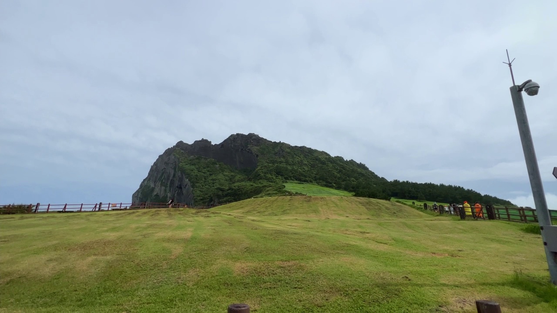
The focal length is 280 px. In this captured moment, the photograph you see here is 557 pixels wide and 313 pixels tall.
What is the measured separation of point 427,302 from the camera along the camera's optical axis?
629cm

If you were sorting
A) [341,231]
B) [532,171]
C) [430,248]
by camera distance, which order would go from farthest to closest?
[341,231]
[430,248]
[532,171]

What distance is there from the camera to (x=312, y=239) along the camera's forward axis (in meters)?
12.8

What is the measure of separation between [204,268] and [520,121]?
34.5 feet

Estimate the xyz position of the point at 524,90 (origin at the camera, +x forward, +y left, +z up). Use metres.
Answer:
(8.19, -7.12, 1.91)

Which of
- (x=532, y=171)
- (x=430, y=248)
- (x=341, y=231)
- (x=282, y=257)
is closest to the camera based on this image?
(x=532, y=171)

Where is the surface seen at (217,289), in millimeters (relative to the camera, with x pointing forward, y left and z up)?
(7488, 1618, -3519)

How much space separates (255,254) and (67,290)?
5.53 m

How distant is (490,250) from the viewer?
12070mm

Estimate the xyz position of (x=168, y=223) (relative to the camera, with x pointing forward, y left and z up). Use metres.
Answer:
(19.11, 7.42, -4.51)

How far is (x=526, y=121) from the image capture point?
817 centimetres

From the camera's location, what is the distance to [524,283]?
7266 mm

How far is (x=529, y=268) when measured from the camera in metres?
8.91

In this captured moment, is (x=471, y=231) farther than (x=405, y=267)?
Yes

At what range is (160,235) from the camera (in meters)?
13.7

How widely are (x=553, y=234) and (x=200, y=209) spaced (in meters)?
36.9

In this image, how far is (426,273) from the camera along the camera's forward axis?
8.26 metres

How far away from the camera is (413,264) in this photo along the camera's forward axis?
364 inches

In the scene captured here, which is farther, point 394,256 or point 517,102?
point 394,256

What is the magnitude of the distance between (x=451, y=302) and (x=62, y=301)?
934cm

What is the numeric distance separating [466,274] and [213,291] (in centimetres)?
720

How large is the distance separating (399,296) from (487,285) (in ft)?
8.59
